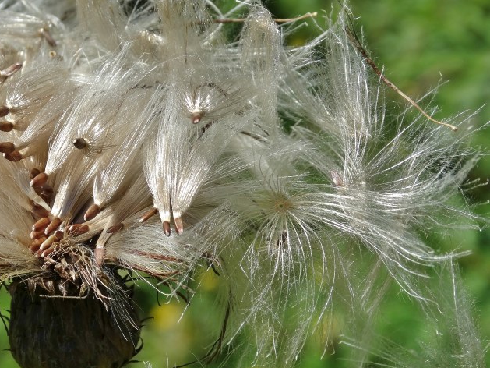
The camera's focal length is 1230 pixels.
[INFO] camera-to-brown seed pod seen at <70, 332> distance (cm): 20.7
